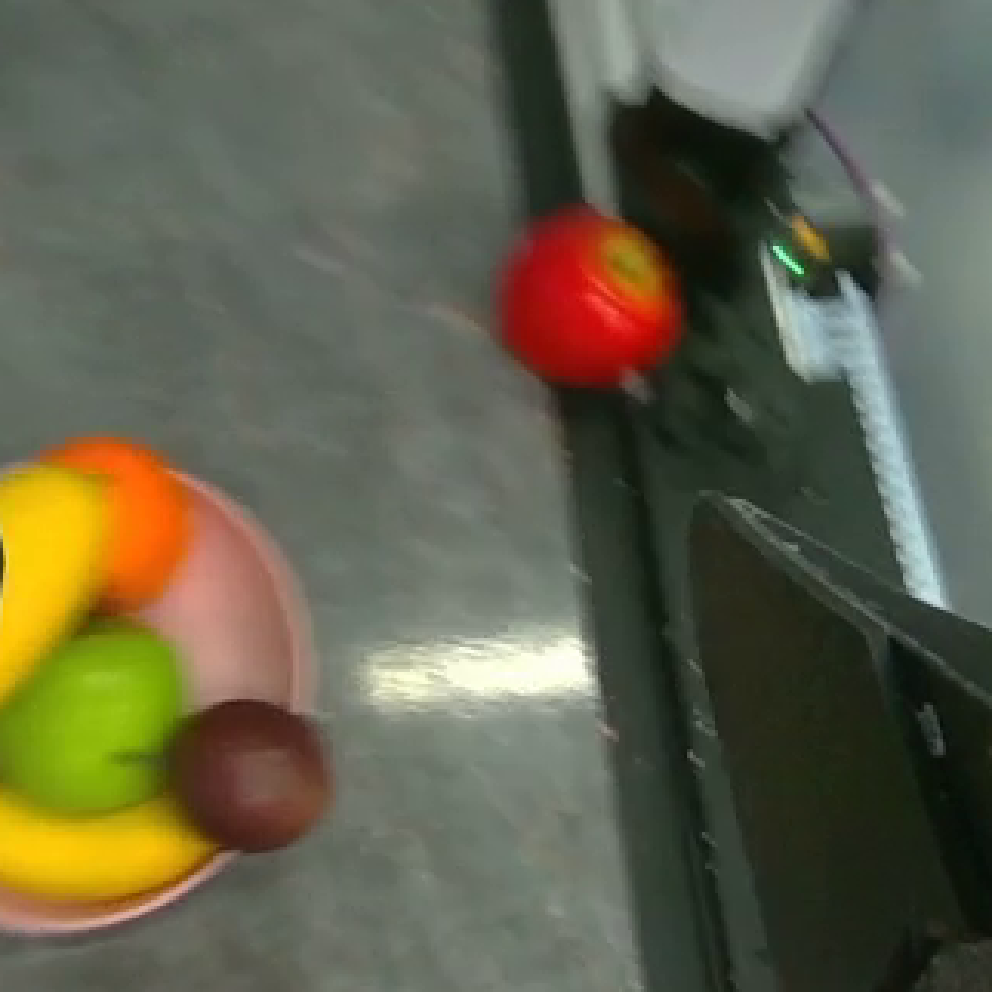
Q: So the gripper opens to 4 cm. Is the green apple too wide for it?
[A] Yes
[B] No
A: A
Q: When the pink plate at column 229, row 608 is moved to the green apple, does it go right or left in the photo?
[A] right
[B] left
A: B
